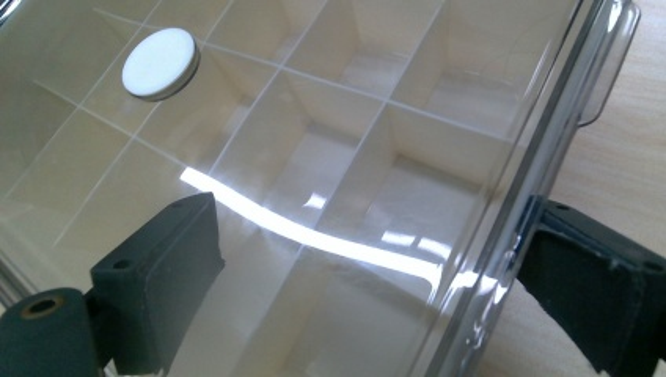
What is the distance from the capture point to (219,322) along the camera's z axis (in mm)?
176

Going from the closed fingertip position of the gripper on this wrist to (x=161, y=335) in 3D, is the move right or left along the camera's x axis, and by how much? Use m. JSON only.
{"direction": "left", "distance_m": 0.042}

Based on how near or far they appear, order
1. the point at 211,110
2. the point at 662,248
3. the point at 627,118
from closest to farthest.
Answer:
the point at 662,248
the point at 627,118
the point at 211,110

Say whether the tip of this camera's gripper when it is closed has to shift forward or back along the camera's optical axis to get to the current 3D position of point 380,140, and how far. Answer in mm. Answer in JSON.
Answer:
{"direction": "forward", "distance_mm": 39}

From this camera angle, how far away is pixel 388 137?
0.517ft

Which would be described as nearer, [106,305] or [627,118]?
[106,305]

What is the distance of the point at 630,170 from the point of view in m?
0.15

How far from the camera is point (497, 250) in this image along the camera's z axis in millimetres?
79

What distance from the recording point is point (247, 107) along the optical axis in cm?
21.9

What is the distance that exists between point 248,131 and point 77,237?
0.339 feet

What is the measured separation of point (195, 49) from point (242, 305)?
123mm

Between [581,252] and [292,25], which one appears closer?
[581,252]

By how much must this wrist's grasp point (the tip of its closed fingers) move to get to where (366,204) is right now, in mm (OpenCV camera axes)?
(8, 2, 57)

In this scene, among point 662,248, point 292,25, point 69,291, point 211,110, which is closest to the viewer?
point 69,291

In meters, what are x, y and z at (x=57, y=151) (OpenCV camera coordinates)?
(-0.160, -0.021, 0.197)

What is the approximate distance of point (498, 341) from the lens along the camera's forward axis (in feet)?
0.46

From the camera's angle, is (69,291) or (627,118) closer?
(69,291)

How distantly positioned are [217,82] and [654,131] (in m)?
0.22

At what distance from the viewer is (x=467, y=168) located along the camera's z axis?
15.5 cm

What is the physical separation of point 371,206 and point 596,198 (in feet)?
0.33

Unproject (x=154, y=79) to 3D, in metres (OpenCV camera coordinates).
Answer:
(-0.071, -0.043, 0.135)

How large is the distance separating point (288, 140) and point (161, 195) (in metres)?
0.08

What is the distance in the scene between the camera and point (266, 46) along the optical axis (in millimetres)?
221

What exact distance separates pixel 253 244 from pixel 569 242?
0.487 feet

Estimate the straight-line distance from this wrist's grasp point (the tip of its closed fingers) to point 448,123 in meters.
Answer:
0.05

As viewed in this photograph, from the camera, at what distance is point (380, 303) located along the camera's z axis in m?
0.16

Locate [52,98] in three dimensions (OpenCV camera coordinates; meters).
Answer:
(-0.187, -0.060, 0.227)
